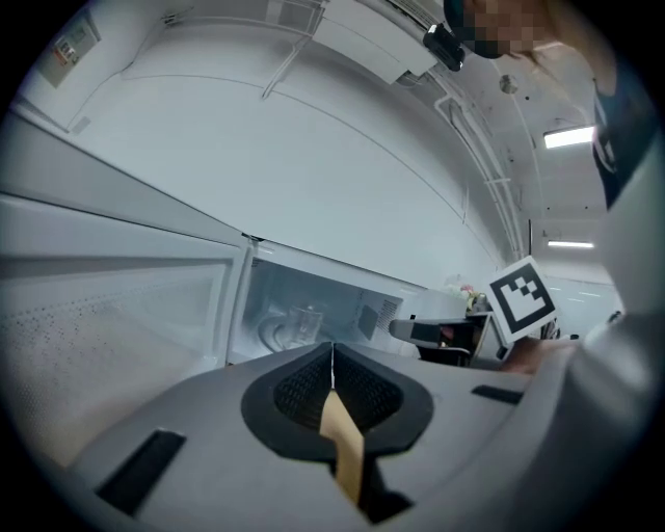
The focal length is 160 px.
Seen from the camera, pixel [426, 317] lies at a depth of 25.8 centimeters.
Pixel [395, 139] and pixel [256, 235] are 174.5 centimeters apart.
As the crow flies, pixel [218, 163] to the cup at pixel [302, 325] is 103.5 centimeters.
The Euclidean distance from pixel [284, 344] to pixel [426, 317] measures 30.0 centimeters.
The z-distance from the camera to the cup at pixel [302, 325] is 28.7 centimeters.
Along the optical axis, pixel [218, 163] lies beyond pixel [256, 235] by 47.0 centimeters.
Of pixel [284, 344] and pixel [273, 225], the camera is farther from pixel [273, 225].
